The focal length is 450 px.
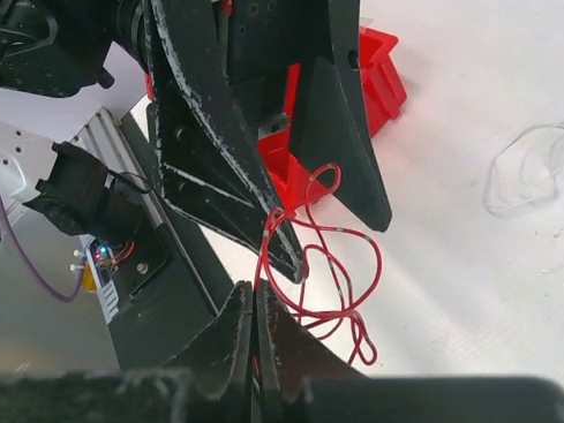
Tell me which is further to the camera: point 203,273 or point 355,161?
point 203,273

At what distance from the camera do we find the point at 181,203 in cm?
21.1

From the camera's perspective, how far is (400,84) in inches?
17.74

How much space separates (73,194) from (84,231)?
0.184 ft

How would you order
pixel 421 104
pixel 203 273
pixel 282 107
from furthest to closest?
pixel 203 273
pixel 421 104
pixel 282 107

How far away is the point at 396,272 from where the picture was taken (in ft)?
1.267

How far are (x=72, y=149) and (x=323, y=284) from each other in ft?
1.013

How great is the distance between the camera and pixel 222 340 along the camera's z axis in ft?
0.302

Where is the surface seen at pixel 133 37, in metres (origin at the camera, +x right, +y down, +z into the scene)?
(-0.070, -0.082, 0.212)

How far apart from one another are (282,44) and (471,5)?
36.2 cm

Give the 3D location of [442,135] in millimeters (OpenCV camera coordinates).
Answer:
(148, -70, 427)

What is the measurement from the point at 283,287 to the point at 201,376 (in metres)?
0.367

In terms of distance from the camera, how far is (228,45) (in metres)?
0.187

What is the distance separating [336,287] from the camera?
1.333ft

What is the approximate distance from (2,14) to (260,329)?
7.96 inches

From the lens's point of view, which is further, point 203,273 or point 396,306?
point 203,273

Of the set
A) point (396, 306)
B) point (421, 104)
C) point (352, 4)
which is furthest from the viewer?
point (421, 104)

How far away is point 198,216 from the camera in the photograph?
210mm

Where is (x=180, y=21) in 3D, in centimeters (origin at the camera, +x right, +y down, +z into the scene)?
(-3.6, -6.6, 15.9)

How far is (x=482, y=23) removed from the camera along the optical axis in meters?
0.465

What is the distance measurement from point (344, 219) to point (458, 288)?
0.409 ft

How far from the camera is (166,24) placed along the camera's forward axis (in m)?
0.157

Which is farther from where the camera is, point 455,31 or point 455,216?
point 455,31
